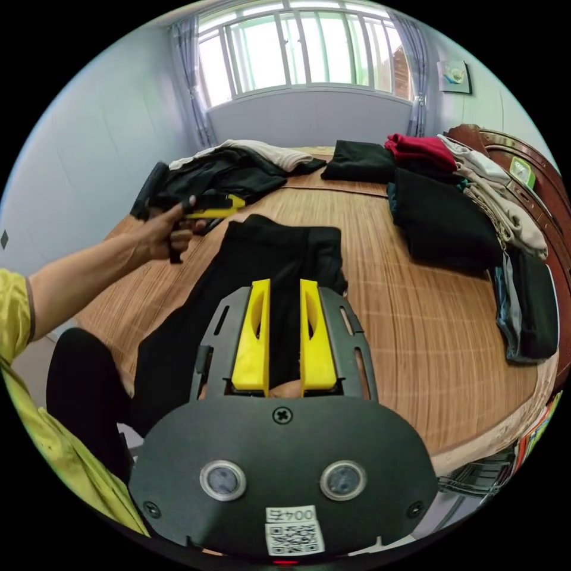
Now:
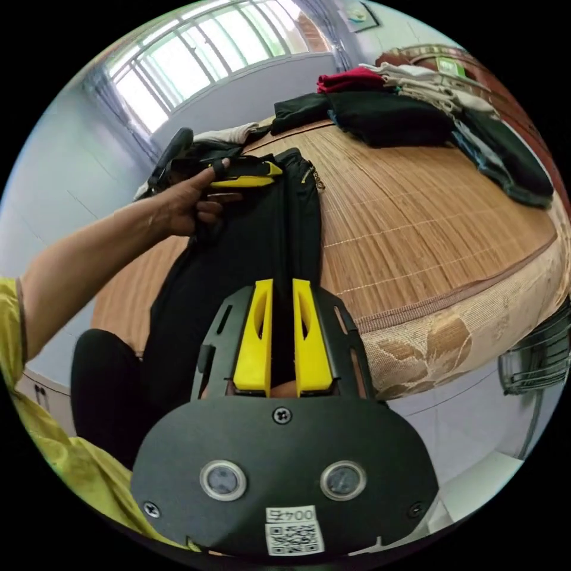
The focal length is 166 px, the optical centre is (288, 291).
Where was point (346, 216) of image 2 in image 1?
hidden
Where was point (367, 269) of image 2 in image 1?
hidden
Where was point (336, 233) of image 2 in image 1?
hidden
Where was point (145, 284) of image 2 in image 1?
[140, 297]
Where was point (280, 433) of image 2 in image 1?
on the gripper
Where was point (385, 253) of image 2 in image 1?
hidden
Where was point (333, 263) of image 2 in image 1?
hidden
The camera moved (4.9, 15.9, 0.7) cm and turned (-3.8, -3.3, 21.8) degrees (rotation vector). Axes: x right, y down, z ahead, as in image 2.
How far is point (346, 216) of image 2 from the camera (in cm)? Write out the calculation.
In image 1: hidden, so can't triangulate
Estimated depth ≈ 22.1 cm
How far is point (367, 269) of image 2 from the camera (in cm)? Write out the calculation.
In image 1: hidden, so can't triangulate
Estimated depth ≈ 17.7 cm
